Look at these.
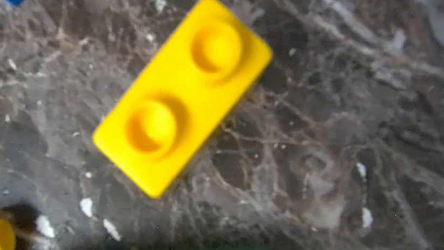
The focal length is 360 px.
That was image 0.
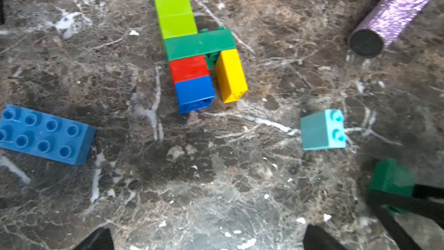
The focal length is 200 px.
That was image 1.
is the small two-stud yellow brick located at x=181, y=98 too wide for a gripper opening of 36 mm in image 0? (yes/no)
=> No
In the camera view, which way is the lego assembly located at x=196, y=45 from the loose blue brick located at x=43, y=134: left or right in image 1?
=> Right
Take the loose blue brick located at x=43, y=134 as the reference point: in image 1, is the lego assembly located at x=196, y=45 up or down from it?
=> Up
